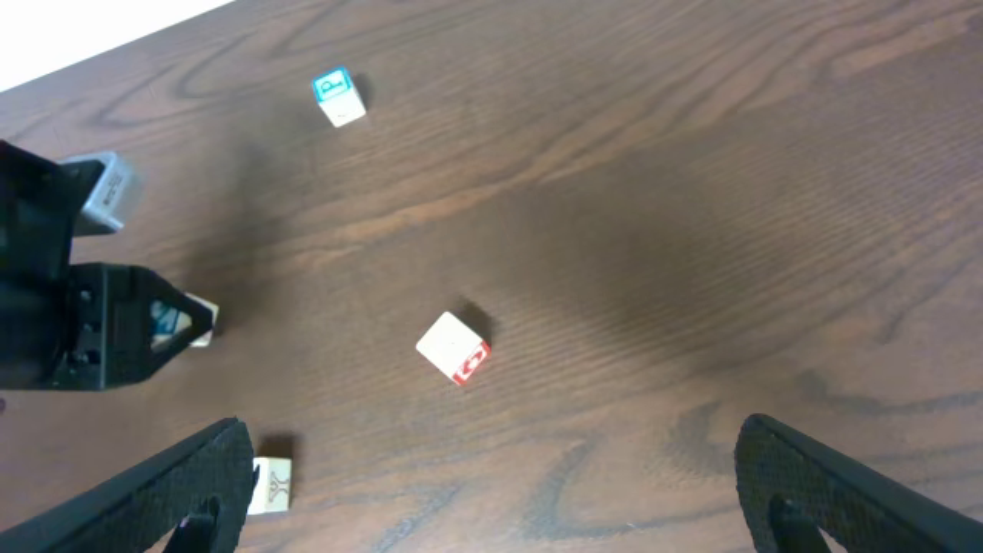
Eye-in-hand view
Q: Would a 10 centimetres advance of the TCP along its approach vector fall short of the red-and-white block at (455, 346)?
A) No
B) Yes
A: B
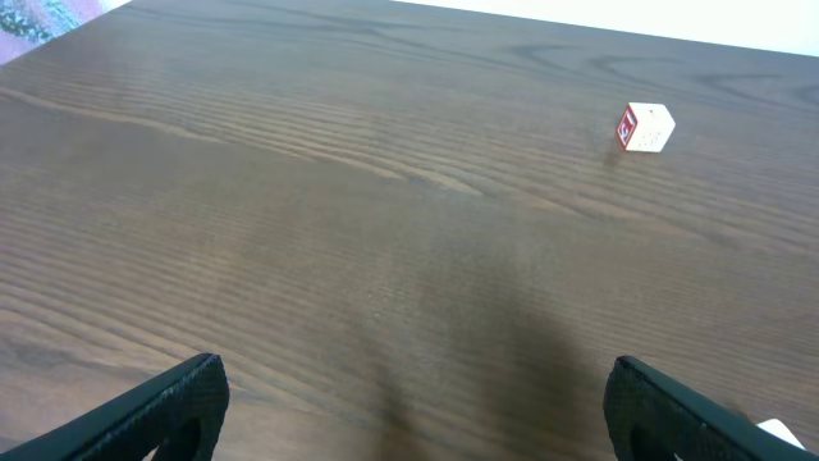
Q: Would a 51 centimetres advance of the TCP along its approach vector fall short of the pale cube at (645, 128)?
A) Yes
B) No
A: B
